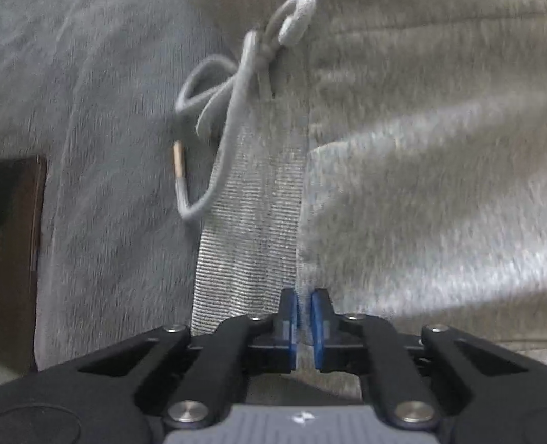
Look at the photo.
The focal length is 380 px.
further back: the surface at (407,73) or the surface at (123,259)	the surface at (123,259)
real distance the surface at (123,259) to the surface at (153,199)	1.5 inches
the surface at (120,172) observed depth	8.5 inches
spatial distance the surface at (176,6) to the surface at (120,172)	4.6 inches
